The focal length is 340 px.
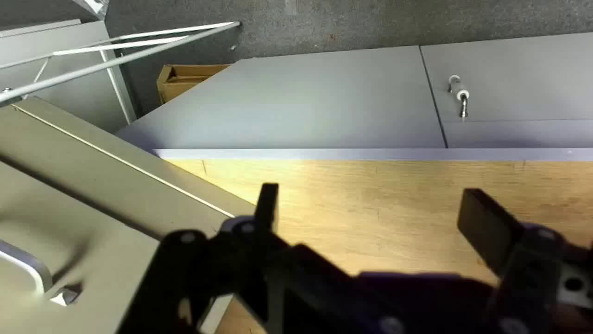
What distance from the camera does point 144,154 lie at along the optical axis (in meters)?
0.443

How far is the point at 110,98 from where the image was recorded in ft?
4.136

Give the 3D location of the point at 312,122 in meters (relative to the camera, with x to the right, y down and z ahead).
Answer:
(0.020, -0.068, 0.502)

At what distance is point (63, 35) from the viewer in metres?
1.172

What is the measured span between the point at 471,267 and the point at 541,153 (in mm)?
157

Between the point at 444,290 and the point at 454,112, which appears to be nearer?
the point at 444,290

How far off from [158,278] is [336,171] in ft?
1.027

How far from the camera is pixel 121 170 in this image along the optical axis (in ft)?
1.332

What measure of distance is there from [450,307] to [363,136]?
1.205 ft

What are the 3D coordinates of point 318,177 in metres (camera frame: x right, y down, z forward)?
(0.023, 0.011, 0.402)

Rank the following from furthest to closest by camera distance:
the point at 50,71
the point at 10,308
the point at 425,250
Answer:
the point at 50,71 → the point at 425,250 → the point at 10,308

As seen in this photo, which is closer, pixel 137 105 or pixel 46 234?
pixel 46 234

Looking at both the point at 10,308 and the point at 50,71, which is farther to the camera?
the point at 50,71

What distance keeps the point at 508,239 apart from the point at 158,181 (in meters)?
0.384

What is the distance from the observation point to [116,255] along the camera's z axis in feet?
1.034

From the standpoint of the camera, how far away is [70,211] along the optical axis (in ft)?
1.094

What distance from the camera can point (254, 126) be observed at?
51.0 centimetres

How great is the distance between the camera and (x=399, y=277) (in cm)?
9.7

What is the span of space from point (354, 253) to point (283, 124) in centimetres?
20.9

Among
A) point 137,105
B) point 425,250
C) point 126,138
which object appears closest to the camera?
point 425,250

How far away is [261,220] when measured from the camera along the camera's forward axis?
12.5 centimetres

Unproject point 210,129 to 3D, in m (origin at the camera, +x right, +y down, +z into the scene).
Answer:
(-0.134, -0.060, 0.517)

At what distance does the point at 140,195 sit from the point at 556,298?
15.37 inches
